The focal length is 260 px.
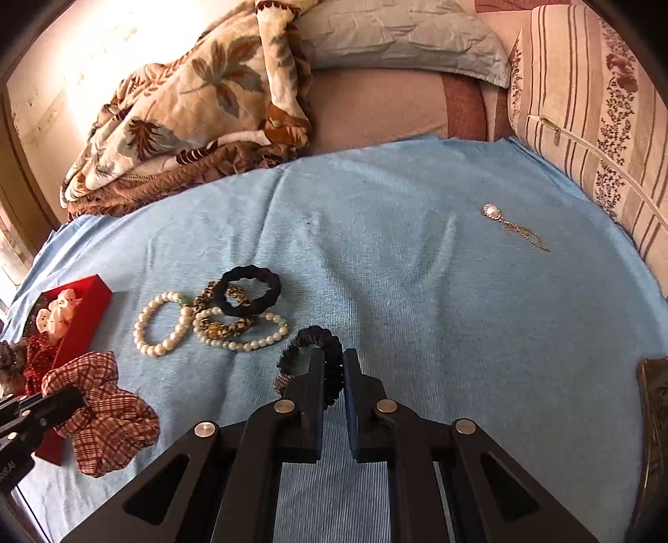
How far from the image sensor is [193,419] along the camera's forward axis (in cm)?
13.7

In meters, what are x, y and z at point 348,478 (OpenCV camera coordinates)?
(0.010, 0.099, 0.107)

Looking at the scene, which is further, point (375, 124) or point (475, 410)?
point (375, 124)

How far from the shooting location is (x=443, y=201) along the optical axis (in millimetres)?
242

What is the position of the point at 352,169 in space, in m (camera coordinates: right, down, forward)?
(0.032, -0.160, 0.319)

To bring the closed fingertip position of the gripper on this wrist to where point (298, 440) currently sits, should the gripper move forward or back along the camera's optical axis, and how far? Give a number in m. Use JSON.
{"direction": "back", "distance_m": 0.062}

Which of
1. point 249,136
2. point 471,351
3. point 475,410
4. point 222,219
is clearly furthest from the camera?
point 249,136

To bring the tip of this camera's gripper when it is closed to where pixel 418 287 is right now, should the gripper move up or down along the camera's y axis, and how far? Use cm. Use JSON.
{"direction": "up", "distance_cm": 3.7}

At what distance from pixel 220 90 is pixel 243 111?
5.8cm

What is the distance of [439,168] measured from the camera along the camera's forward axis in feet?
0.956

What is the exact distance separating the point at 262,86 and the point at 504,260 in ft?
1.371

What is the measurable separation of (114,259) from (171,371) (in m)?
0.274

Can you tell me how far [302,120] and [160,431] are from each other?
0.443 m

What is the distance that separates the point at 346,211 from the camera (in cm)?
25.3

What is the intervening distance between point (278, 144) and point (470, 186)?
30.6 centimetres

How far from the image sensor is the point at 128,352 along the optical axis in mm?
181

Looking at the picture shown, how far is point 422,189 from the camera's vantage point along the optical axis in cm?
26.1

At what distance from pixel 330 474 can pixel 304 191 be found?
28.7cm

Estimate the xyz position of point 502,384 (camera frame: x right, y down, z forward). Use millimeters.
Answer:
(104, 58, 120)

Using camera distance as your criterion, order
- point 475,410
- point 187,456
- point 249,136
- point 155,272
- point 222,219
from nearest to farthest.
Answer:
point 187,456 < point 475,410 < point 155,272 < point 222,219 < point 249,136

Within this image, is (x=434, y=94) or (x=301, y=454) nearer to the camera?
(x=301, y=454)

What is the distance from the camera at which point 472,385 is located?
125 millimetres

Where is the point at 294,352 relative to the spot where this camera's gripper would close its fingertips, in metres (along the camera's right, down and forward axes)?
(-0.021, 0.001, 0.017)

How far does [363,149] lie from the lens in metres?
0.372

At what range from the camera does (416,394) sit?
130mm

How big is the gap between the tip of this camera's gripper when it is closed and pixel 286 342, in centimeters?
5.1

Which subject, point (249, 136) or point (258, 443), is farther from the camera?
point (249, 136)
